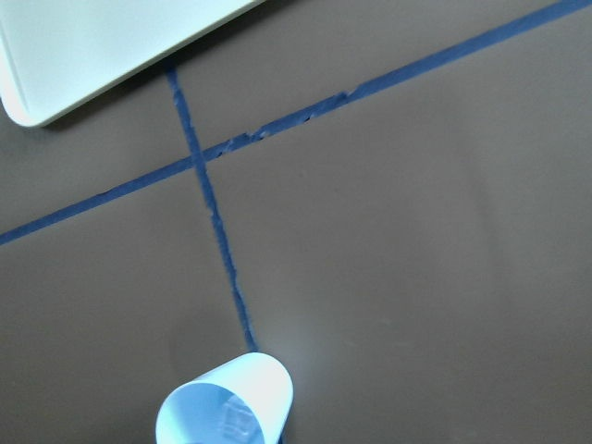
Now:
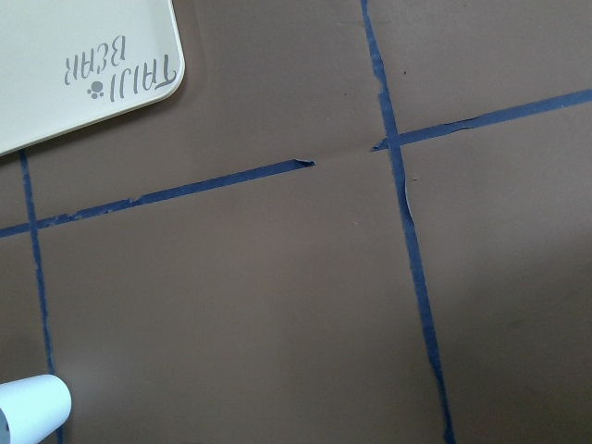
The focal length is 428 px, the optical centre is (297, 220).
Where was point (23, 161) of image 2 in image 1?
[171, 74]
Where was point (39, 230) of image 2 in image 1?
[207, 163]
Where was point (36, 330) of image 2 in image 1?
[223, 297]
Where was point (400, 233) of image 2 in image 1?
out of view
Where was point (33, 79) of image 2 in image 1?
out of view
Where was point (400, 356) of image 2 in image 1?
out of view
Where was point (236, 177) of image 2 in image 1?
[511, 28]
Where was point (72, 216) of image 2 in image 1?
[255, 135]
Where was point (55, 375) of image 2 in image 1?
[261, 351]
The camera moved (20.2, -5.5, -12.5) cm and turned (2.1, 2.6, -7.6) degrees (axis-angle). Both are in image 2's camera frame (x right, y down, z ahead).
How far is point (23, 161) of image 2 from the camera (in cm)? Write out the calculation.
Same point in image 1: (171, 74)
Lens distortion: small
Corrected for the turn = (171, 74) rotated by (-2.1, -2.6, 7.6) degrees = (171, 73)
Parallax in x = 171 - 23 = 148 px
Pixels from centre = 171 - 297 = -126 px
Depth = (focal length * move right - pixels from centre * move ahead) / parallax = (428 * 20.2 - (-126) * (-12.5)) / 148 = (8645.6 - 1575) / 148 = 7070.6 / 148 = 47.8 cm
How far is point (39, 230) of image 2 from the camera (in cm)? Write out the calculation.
Same point in image 1: (207, 163)
Lens distortion: small
Corrected for the turn = (207, 163) rotated by (-2.1, -2.6, 7.6) degrees = (194, 166)
Parallax in x = 194 - 39 = 155 px
Pixels from centre = 194 - 297 = -103 px
Depth = (focal length * move right - pixels from centre * move ahead) / parallax = (428 * 20.2 - (-103) * (-12.5)) / 155 = (8645.6 - 1287.5) / 155 = 7358.1 / 155 = 47.5 cm
